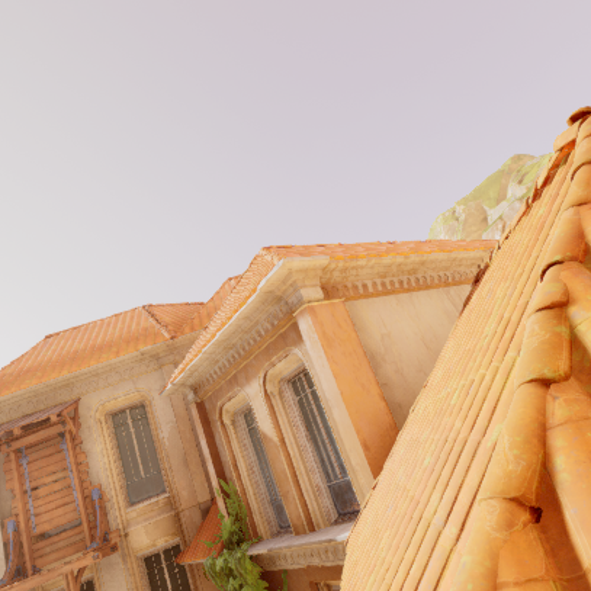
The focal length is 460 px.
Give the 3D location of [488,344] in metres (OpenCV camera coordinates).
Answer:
(1.15, 0.30, 2.72)

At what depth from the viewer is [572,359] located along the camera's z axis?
1492mm

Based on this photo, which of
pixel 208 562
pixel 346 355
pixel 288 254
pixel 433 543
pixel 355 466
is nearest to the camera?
pixel 433 543

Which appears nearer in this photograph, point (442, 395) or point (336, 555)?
point (442, 395)

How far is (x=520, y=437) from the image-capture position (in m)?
1.29

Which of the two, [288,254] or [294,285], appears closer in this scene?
[294,285]

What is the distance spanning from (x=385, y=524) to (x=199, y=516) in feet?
34.4

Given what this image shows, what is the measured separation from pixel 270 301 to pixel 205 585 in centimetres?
839

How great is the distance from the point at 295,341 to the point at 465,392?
537 centimetres

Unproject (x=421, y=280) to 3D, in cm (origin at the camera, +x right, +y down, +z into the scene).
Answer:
(257, -28, 929)

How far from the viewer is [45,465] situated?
1266 centimetres

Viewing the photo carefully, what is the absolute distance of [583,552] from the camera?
3.32 feet

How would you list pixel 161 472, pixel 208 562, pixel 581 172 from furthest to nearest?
pixel 161 472 → pixel 208 562 → pixel 581 172

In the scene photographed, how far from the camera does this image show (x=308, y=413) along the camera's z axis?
8573 mm

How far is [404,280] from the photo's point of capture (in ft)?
29.4

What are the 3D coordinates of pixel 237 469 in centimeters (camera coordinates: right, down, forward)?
(-125, 384, 1027)

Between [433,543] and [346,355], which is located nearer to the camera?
[433,543]

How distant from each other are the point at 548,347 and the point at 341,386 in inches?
219

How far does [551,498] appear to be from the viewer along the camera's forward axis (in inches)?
46.2

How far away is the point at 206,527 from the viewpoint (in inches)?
461

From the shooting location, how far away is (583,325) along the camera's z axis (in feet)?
4.99

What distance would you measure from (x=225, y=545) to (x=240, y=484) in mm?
1282

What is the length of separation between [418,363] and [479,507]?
7.21 m
